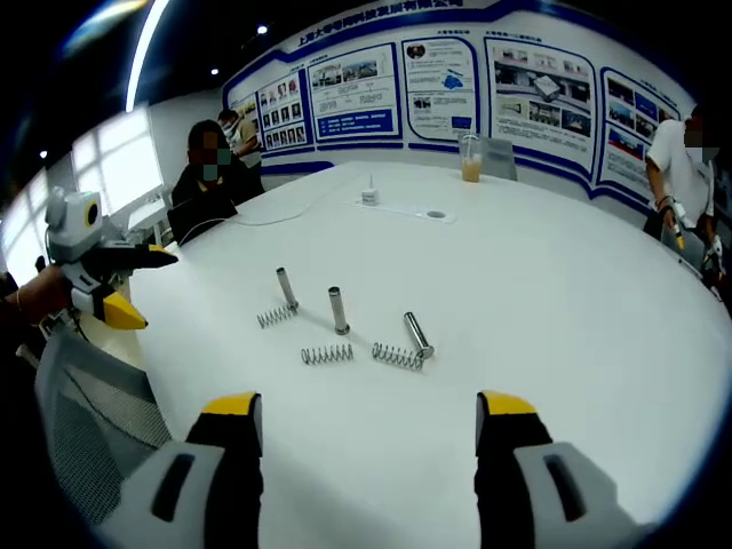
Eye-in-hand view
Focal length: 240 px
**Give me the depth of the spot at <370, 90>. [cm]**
About 186 cm.

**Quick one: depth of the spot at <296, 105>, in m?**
I'd estimate 2.39 m.

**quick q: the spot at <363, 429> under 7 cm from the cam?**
No

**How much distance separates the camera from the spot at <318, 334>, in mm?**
Roughly 264 mm.

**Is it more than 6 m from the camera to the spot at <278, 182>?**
No

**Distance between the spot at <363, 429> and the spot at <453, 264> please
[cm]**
roughly 27 cm

